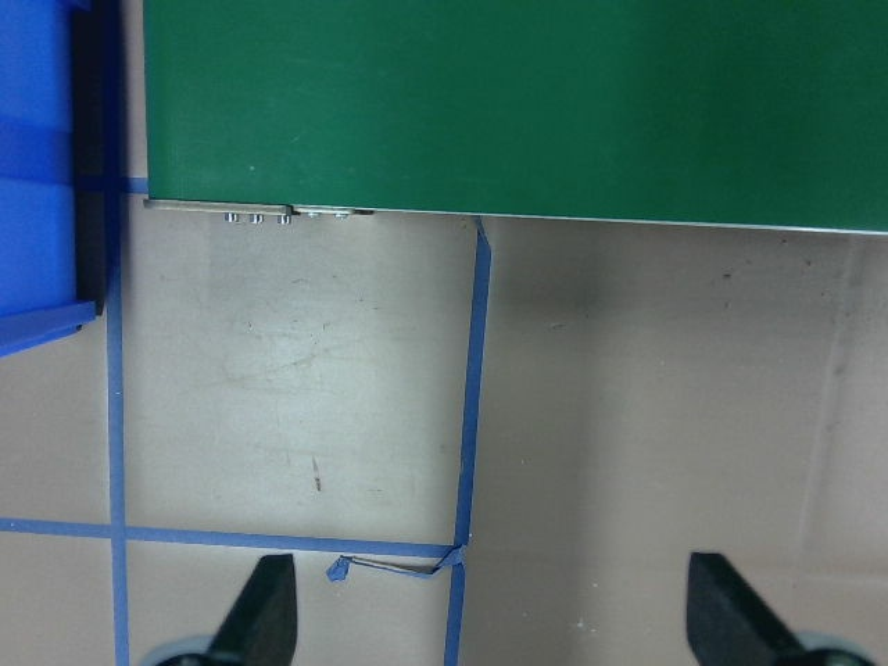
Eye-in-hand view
Laterally, the blue bin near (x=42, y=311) lies away from the gripper tips by 248mm to the left.
Counting only the direction the gripper points, the blue bin is ahead of the jaw tips by 215mm.
Aligning the fingers with the blue bin, as seen in the wrist camera, takes a vertical move of 47mm up.
